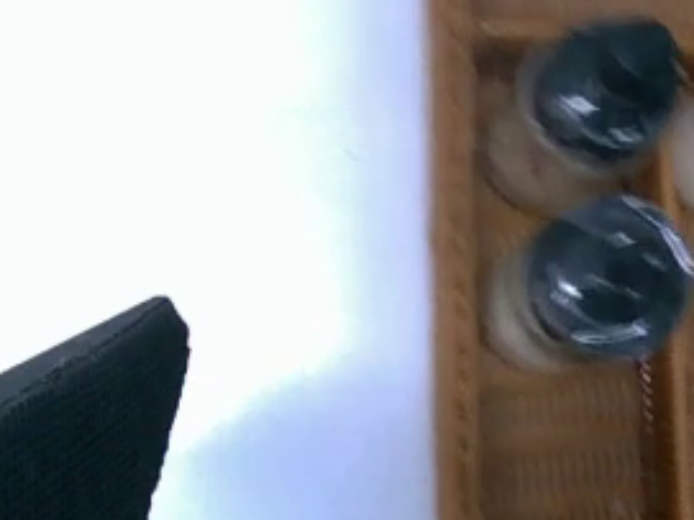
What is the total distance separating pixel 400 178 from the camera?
1.600 ft

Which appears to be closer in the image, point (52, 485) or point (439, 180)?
point (52, 485)

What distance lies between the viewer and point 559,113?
384 mm

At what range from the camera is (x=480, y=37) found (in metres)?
0.442

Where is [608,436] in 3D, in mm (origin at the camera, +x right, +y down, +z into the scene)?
(124, 84, 471)

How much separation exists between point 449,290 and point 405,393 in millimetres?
73

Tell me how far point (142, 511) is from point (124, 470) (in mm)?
12

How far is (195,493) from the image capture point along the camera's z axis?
45.9 cm

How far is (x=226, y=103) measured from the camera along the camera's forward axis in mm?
486

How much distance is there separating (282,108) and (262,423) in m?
0.147

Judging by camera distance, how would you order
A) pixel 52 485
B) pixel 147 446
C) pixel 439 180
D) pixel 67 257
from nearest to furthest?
pixel 52 485 < pixel 147 446 < pixel 439 180 < pixel 67 257

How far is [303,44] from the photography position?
49.4 centimetres

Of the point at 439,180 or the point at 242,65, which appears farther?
the point at 242,65

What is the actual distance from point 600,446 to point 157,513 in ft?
0.658

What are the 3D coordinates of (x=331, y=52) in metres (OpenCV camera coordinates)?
(-0.007, -0.102, 0.494)

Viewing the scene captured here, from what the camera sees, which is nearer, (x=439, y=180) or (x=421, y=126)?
(x=439, y=180)

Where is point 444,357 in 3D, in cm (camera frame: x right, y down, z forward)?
(4.1, 4.0, 41.9)

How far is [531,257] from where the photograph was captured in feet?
1.249

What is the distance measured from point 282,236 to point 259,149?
0.043 metres

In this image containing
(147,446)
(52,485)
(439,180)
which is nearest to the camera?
(52,485)

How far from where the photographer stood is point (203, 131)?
1.583 feet

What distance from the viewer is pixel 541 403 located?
0.470 meters

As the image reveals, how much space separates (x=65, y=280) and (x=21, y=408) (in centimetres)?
37.1
